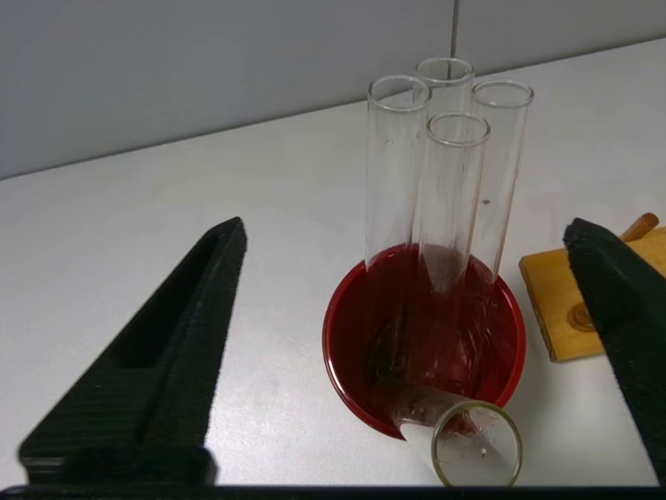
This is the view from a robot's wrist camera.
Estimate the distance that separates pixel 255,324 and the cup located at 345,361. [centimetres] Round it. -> 11 centimetres
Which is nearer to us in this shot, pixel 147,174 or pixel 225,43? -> Pixel 225,43
